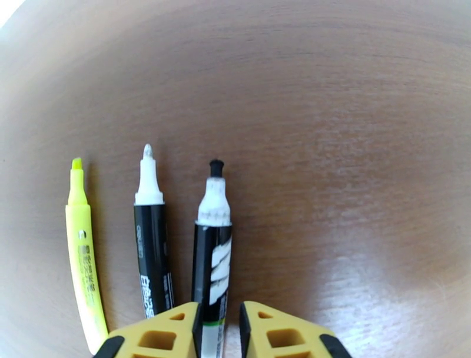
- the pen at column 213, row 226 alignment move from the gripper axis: left by 1 centimeter, up by 3 centimeters
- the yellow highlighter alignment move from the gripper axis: left by 8 centimeters, up by 0 centimeters
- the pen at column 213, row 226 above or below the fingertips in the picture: above
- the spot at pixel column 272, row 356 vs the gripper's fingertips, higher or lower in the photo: lower
